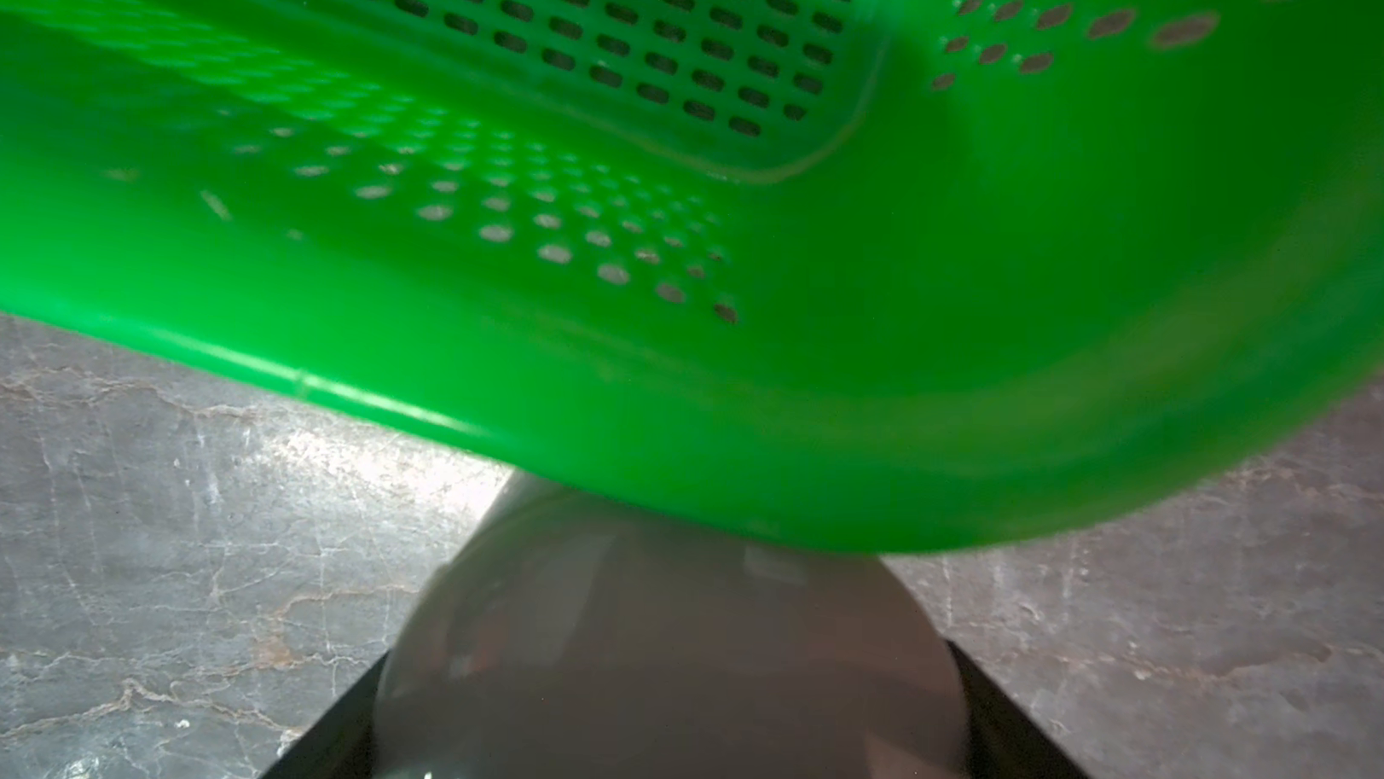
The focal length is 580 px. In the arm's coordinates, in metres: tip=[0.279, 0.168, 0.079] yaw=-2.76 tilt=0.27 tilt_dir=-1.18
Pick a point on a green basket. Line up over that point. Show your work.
Green basket: pixel (777, 190)
Where the gripper would land: (666, 497)
Offset right in the image ≈ 0.027 m
Offset up in the image ≈ 0.078 m
Image right, in the arm's axes = (cos(yaw), sin(yaw)) = (cos(-2.76), sin(-2.76)) = (-0.928, -0.372)
Image up, in the arm's axes = (-sin(yaw), cos(yaw)) = (0.372, -0.928)
Move = offset right × image right + offset up × image up = 0.027 × (-0.928, -0.372) + 0.078 × (0.372, -0.928) = (0.004, -0.082) m
Goal = tip + move = (0.279, 0.168) + (0.004, -0.082) = (0.283, 0.086) m
Length of the move = √(0.004² + (-0.082)²) = 0.082 m
Lined up already (within 0.02 m)? 0.082 ≥ 0.02, so no
